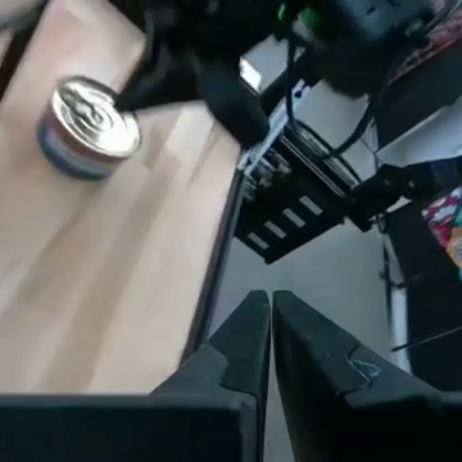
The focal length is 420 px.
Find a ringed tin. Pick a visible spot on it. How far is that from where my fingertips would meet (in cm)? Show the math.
Where the fingertips would meet: at (271, 307), depth: about 11.0 cm
Ringed tin: at (89, 135), depth: about 34.4 cm
Forward = object depth - fingertip depth = 34.4 - 11.0 = 23.4 cm
Right of the fingertips: about -13.0 cm
Down from the fingertips: about -10.2 cm
Total distance = sqrt(forward^2 + right^2 + down^2) = sqrt(23.4^2 + (-13.0)^2 + (-10.2)^2) = 28.6 cm
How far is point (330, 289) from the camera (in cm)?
214.4
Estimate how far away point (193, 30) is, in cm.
30.2
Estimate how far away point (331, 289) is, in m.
2.144
